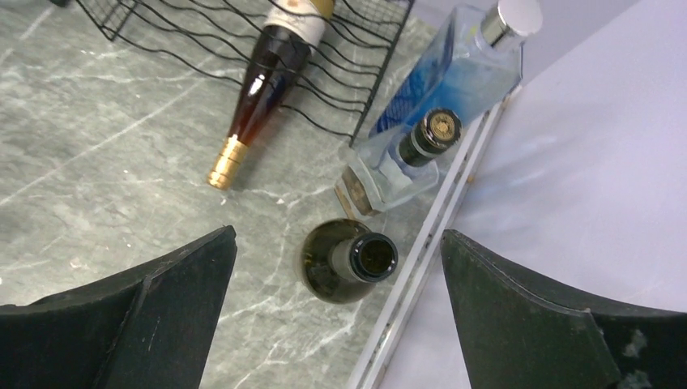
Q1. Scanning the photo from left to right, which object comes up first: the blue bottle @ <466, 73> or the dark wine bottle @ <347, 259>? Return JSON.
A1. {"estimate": "the dark wine bottle"}

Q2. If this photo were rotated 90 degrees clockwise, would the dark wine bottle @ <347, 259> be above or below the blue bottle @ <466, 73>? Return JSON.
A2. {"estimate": "above"}

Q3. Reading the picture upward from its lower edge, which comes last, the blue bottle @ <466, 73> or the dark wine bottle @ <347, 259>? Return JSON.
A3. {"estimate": "the blue bottle"}

